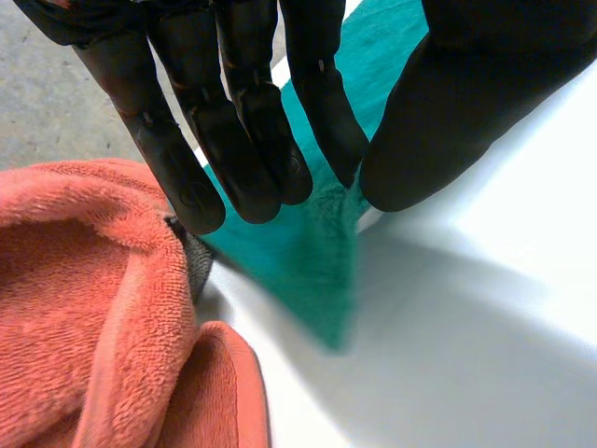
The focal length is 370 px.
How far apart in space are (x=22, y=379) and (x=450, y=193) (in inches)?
7.58

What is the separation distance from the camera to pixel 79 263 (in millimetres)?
178

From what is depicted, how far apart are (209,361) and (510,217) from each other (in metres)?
0.143

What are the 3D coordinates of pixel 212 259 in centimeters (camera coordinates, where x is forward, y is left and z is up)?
(27.6, 6.6, -2.5)

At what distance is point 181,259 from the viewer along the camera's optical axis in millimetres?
180

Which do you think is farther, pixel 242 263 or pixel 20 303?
pixel 242 263

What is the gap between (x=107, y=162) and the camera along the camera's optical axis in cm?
32.1

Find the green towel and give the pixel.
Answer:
(318, 271)

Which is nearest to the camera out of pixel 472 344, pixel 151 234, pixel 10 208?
pixel 472 344

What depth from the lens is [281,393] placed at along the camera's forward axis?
6.04 inches

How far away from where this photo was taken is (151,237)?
17.9 centimetres

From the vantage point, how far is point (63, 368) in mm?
153

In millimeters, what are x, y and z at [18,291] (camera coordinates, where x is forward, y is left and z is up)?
(162, 126, -29)

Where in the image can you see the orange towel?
(92, 299)

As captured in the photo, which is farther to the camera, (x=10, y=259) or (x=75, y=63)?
(x=75, y=63)

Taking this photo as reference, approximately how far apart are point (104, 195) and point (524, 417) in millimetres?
184

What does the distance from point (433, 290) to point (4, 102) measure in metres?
0.606

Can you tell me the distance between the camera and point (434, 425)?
0.110m

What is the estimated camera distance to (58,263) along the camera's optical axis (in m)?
0.173
